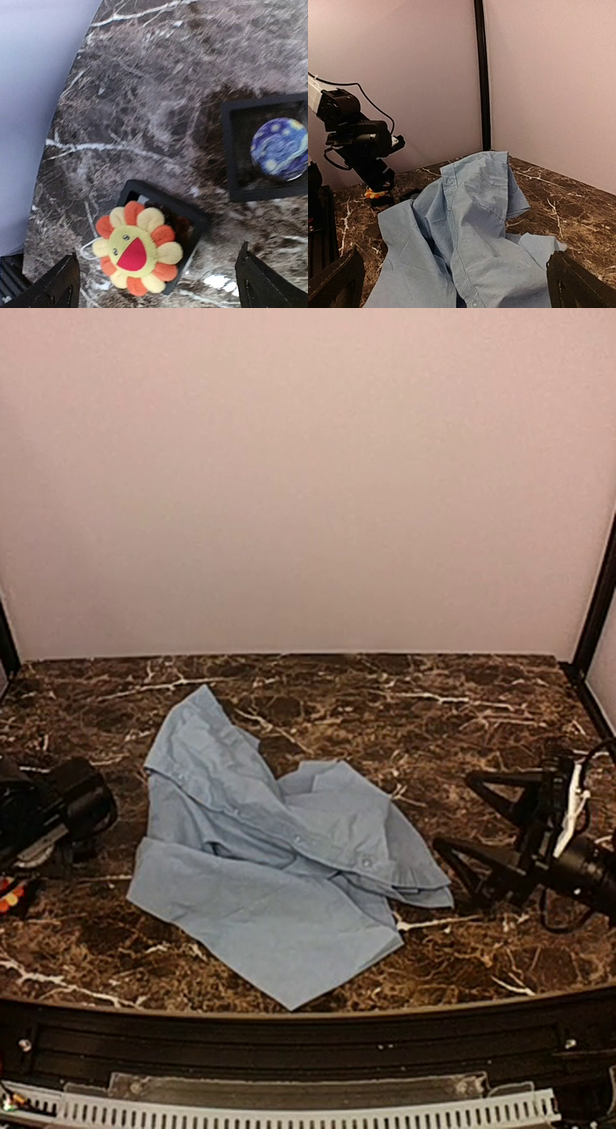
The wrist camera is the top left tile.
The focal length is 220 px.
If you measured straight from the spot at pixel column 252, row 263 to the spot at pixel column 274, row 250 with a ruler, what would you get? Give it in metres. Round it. About 0.07 m.
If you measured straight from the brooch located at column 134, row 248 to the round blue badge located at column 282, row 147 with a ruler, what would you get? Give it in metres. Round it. About 0.12 m.
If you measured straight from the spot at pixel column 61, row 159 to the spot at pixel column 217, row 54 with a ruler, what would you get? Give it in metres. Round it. About 0.19 m.
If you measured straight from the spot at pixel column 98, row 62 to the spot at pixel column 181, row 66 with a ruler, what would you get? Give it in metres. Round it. About 0.10 m.
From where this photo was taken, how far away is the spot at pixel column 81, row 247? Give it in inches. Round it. About 8 in.
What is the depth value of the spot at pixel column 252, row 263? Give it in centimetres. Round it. About 8 cm.
